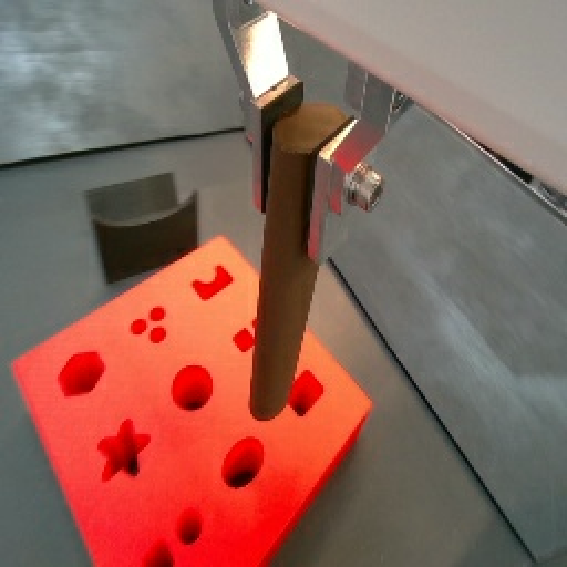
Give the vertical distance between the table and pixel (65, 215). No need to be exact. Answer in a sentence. It's 0 millimetres up.
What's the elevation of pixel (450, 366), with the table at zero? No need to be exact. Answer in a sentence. It's 31 millimetres up.
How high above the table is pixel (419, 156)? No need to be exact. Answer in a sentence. Its height is 112 millimetres.
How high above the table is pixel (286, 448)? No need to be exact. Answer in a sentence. Its height is 48 millimetres.
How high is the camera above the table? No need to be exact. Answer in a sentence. The camera is at 318 millimetres.
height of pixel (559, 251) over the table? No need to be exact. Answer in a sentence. It's 129 millimetres up.
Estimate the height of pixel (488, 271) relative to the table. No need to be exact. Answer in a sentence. It's 90 millimetres up.
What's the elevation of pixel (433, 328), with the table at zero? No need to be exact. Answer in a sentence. Its height is 37 millimetres.
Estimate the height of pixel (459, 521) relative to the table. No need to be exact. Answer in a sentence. Its height is 0 millimetres.
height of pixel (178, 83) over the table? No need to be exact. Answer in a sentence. Its height is 57 millimetres.
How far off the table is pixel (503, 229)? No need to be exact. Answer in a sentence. It's 116 millimetres up.
